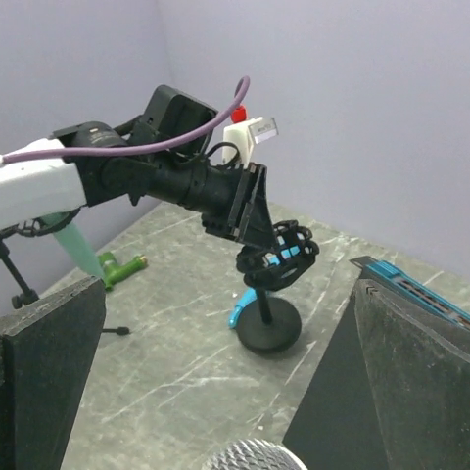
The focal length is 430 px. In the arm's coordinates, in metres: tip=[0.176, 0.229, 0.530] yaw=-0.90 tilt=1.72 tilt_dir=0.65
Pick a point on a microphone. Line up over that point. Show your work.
Microphone: at (260, 449)
Where the gripper would land: below the picture
Gap right in the picture: about 0.004 m
Gap up in the picture: about -0.025 m, after correcting for the viewing angle (in raw pixels, the point is above the landing spot)
Picture right, in the arm's axes = (cos(yaw), sin(yaw)) = (cos(-0.90), sin(-0.90)) = (0.622, -0.783)
Picture up, in the arm's axes = (-sin(yaw), cos(yaw)) = (0.783, 0.622)
Move = gap right * picture right + gap up * picture up = 0.004 * (0.622, -0.783) + (-0.025) * (0.783, 0.622) = (-0.017, -0.019) m
Target = tip + move = (0.176, 0.229) + (-0.017, -0.019) = (0.159, 0.210) m
Distance to move = sqrt((-0.017)^2 + (-0.019)^2) = 0.025 m
Lined up before moving (within 0.02 m)? 0.025 >= 0.02, so no
